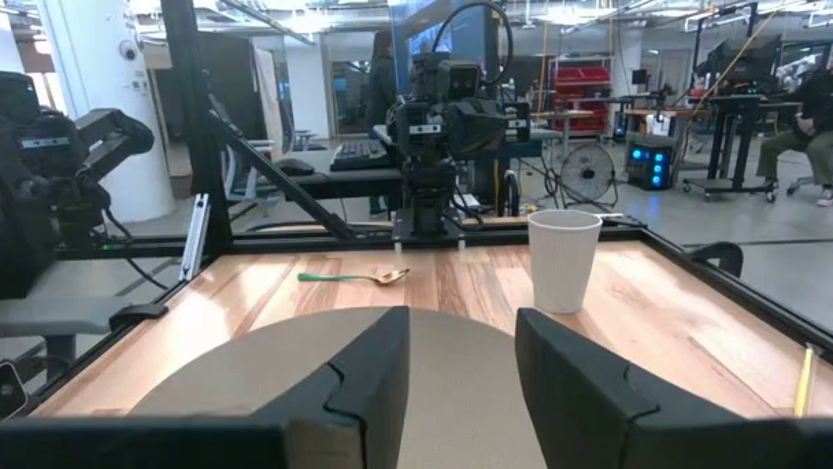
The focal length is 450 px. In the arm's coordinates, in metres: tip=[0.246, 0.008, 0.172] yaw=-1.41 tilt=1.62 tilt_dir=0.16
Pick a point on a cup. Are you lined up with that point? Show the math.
Cup: at (565, 261)
Where the gripper would land, going straight down: below the picture
Offset right in the picture ≈ 0.143 m
Offset up in the picture ≈ 0.367 m
Picture right, in the arm's axes = (cos(yaw), sin(yaw)) = (cos(-1.41), sin(-1.41)) = (0.160, -0.987)
Picture up, in the arm's axes = (-sin(yaw), cos(yaw)) = (0.987, 0.160)
Move = offset right × picture right + offset up × picture up = 0.143 × (0.160, -0.987) + 0.367 × (0.987, 0.160) = (0.385, -0.082) m
Target = tip + move = (0.246, 0.008) + (0.385, -0.082) = (0.631, -0.074) m
Distance to move = √(0.385² + (-0.082)²) = 0.394 m
Lined up (within 0.02 m)? 0.394 ≥ 0.02, so no
